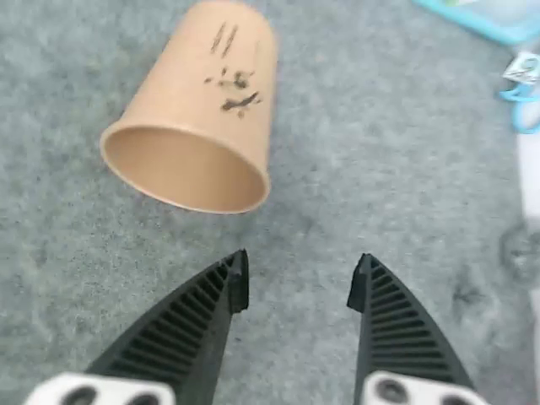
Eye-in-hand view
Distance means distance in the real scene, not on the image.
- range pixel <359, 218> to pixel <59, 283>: 188 mm.
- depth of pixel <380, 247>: 275 mm.
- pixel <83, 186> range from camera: 185 mm.
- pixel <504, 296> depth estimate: 334 mm.
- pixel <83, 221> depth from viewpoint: 182 mm.
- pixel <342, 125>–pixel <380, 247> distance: 92 mm.
